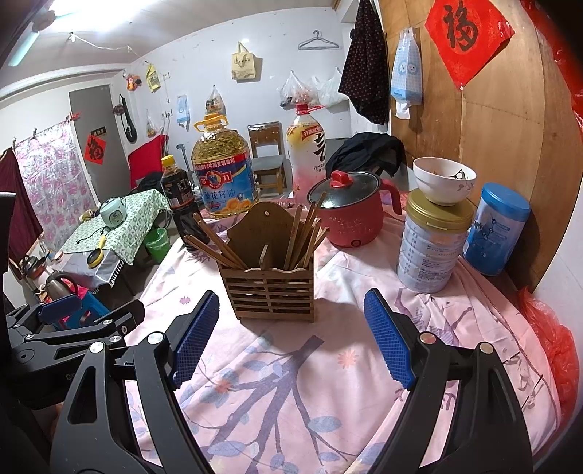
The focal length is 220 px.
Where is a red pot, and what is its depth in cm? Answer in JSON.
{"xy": [351, 209], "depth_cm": 43.3}
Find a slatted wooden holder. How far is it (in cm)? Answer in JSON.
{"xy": [258, 293], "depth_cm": 34.5}
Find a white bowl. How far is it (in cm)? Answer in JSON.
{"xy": [446, 181], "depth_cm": 26.7}
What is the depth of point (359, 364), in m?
0.290
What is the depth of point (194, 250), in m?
0.596
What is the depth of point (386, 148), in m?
0.941
